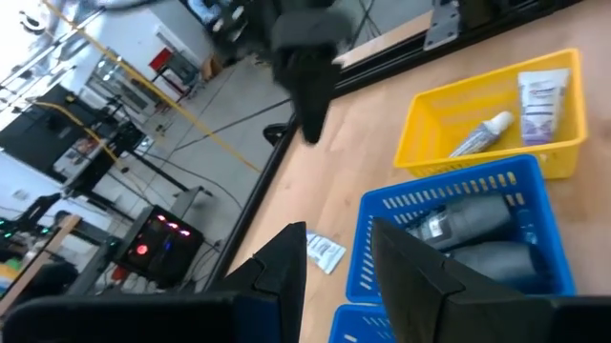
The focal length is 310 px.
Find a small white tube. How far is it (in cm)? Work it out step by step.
Pixel: (326, 252)
Endpoints: (315, 262), (327, 239)
Size in pixels = sqrt((327 - 315)^2 + (262 - 239)^2) = 26 px
True size: about 3.1 cm
Depth = focal length * true size / size in pixels = 310 * 3.1 / 26 = 37.0 cm
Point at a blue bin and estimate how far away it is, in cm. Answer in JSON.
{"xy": [510, 176], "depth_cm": 24.7}
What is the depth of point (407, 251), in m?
0.078
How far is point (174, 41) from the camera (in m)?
5.650
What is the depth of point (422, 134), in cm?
35.6
